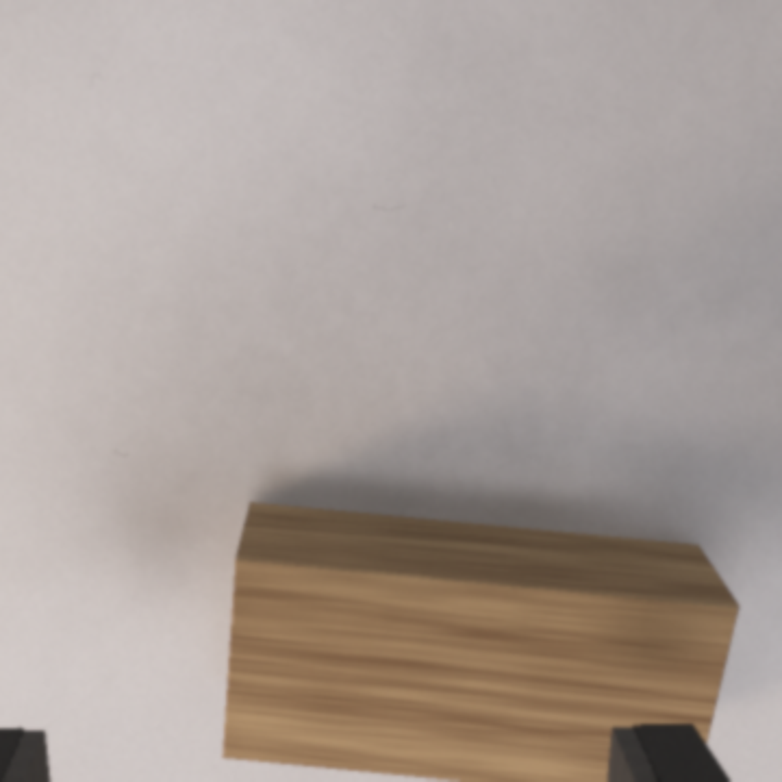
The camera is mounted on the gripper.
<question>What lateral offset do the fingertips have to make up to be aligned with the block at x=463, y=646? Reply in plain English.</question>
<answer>The sideways correction needed to align the end effector with the block at x=463, y=646 is 0.017 m right.</answer>
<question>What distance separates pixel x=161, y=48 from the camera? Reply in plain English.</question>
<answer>From where the picture was taken, pixel x=161, y=48 is about 0.128 m away.</answer>
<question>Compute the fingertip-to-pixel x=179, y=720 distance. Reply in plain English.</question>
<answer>Pixel x=179, y=720 is located 0.052 m from the end effector's fingertips.</answer>
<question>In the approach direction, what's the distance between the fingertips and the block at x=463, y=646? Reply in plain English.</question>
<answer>Only counting the approach direction, the block at x=463, y=646 is forward of the fingertip plane by 0.022 m.</answer>
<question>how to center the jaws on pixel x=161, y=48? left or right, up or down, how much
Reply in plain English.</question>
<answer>For a straight-on approach to pixel x=161, y=48, shift the end effector 0.020 m left and 0.074 m up.</answer>
